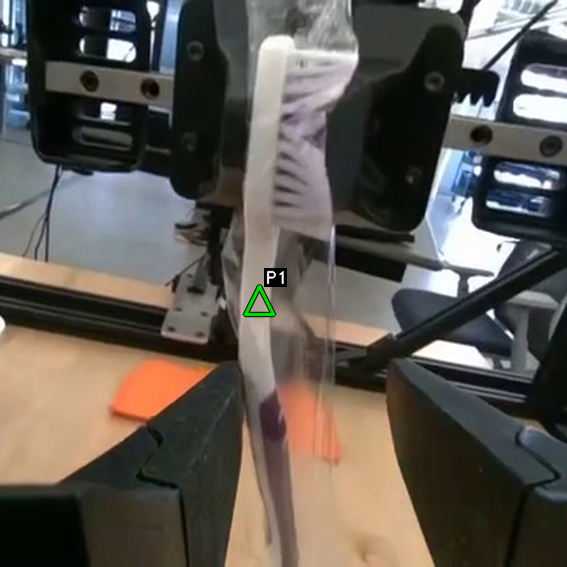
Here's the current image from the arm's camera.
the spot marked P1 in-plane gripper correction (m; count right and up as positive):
(-0.011, 0.021)
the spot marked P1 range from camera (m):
0.094
